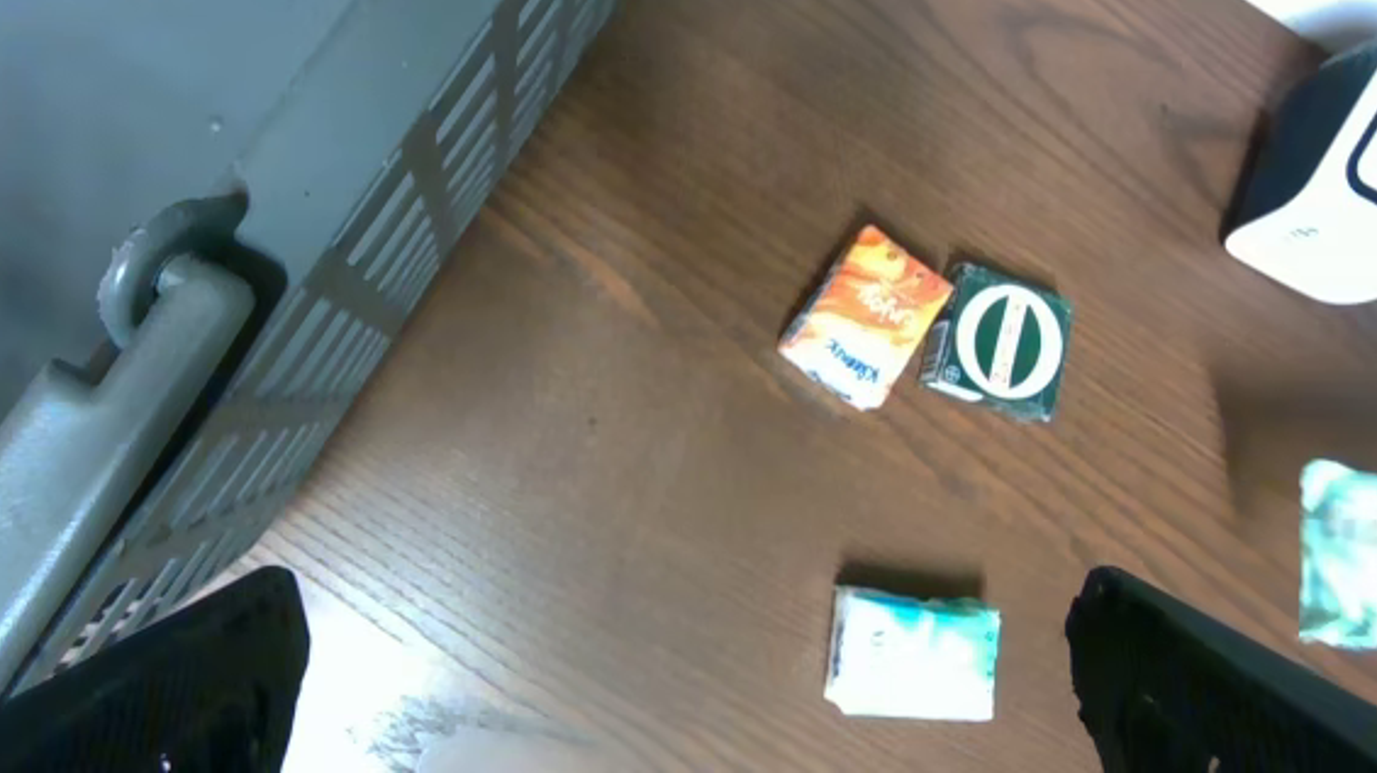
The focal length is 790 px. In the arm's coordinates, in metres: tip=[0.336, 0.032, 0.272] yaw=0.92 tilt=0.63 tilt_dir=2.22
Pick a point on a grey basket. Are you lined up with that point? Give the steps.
Grey basket: at (400, 57)
Where the gripper would land if it went straight down: (563, 497)
Gap right in the picture ~ -0.048 m
Gap up in the picture ~ 0.108 m
Picture right, in the arm's axes = (cos(yaw), sin(yaw)) = (cos(0.92), sin(0.92)) = (0.606, 0.796)
Picture up, in the arm's axes = (-sin(yaw), cos(yaw)) = (-0.796, 0.606)
Move = gap right * picture right + gap up * picture up = -0.048 * (0.606, 0.796) + 0.108 * (-0.796, 0.606) = (-0.115, 0.027) m
Target = tip + move = (0.336, 0.032) + (-0.115, 0.027) = (0.221, 0.059) m
Length of the move = sqrt((-0.115)**2 + 0.027**2) = 0.118 m
Lined up (within 0.02 m)? 0.118 >= 0.02, so no
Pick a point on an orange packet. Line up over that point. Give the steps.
Orange packet: at (856, 332)
Where the gripper would land if it went straight down: (563, 497)
Gap right in the picture ~ 0.132 m
Gap up in the picture ~ 0.076 m
Picture right, in the arm's axes = (cos(yaw), sin(yaw)) = (cos(0.92), sin(0.92)) = (0.606, 0.796)
Picture up, in the arm's axes = (-sin(yaw), cos(yaw)) = (-0.796, 0.606)
Move = gap right * picture right + gap up * picture up = 0.132 * (0.606, 0.796) + 0.076 * (-0.796, 0.606) = (0.019, 0.151) m
Target = tip + move = (0.336, 0.032) + (0.019, 0.151) = (0.355, 0.183) m
Length of the move = sqrt(0.019**2 + 0.151**2) = 0.152 m
Lined up already (within 0.02 m)? 0.152 >= 0.02, so no
